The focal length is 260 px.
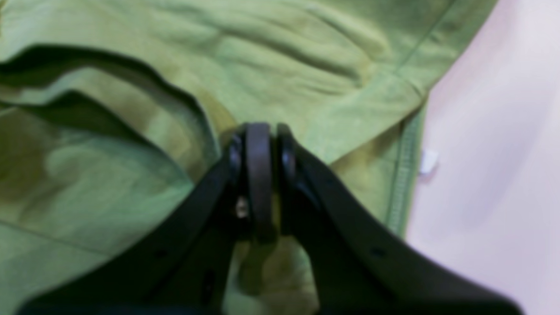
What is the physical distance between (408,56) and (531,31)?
8.3 centimetres

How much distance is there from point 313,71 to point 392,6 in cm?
4.5

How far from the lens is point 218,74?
11.6 centimetres

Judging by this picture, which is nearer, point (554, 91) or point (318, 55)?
point (318, 55)

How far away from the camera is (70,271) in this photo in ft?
0.353

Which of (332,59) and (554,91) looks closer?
(332,59)

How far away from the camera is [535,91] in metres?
0.143

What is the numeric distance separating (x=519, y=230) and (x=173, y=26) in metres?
0.205

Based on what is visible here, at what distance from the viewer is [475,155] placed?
0.455 ft

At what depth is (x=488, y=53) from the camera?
0.138 meters

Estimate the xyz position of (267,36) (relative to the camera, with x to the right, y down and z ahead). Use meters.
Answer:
(-0.005, -0.052, 0.113)

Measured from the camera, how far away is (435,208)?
0.136 metres

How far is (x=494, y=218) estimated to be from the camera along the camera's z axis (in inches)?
5.62

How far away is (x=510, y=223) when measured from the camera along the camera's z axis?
0.144 metres

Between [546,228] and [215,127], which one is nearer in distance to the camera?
[215,127]

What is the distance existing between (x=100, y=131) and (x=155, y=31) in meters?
0.049

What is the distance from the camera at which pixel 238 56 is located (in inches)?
4.51

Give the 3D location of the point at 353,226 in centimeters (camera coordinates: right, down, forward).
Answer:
(1.9, 1.7, 6.6)

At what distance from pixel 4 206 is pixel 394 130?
18.0 cm

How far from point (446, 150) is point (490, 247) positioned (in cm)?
6.0

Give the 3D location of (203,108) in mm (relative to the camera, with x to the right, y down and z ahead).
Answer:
(-32, -20, 108)
